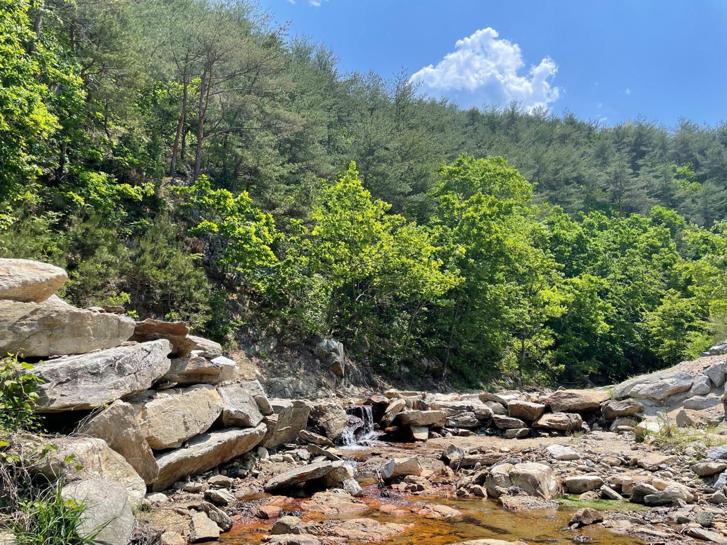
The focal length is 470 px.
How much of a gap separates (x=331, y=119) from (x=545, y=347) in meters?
23.3

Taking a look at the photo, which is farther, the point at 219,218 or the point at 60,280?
the point at 219,218

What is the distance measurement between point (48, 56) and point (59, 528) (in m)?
13.3

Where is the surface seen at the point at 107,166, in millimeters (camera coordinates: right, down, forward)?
(-10137, -4186, 18609)

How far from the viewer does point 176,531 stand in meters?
5.99

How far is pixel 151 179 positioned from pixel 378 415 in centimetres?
1352

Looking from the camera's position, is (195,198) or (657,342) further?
(657,342)

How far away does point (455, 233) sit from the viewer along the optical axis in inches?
1083

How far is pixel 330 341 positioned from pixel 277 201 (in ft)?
25.0

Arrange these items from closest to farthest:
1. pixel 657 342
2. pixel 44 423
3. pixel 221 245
pixel 44 423, pixel 221 245, pixel 657 342

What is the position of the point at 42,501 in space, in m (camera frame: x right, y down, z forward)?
(-3.16, 2.25, 4.62)

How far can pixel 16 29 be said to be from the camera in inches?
418

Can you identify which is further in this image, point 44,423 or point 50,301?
point 50,301

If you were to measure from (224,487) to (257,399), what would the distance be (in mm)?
2561

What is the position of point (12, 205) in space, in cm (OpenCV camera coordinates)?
(-944, -182, 1264)

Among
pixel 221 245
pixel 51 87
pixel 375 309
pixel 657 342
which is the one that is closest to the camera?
pixel 51 87

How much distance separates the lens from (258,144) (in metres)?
23.1

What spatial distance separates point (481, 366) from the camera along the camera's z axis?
28.2 m

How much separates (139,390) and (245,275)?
11757mm

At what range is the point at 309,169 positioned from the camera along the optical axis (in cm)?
2694

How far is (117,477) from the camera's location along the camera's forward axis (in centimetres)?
594

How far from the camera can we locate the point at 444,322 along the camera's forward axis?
83.9 feet

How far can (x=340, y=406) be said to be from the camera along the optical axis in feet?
46.6
